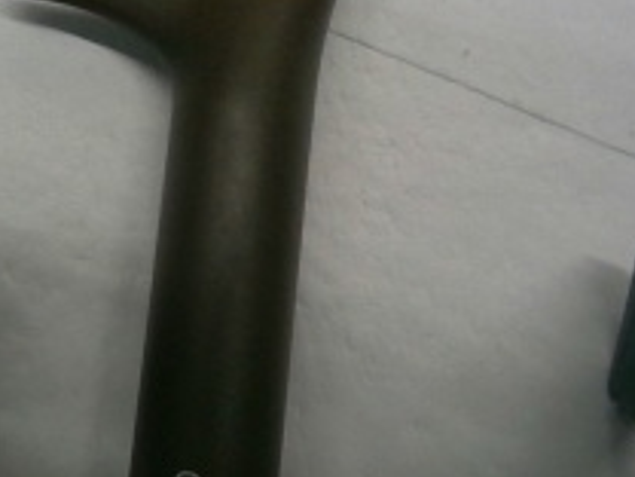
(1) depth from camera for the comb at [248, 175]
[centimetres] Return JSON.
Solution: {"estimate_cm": 8.4}
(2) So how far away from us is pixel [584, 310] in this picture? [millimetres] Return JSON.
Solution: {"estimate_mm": 103}
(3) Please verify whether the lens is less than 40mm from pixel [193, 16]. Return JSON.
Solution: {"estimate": false}
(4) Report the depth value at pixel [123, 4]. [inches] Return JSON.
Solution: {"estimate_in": 3.5}
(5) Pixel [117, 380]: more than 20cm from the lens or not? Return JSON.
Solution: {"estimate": false}
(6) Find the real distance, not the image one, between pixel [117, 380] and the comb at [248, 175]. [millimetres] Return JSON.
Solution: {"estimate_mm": 36}
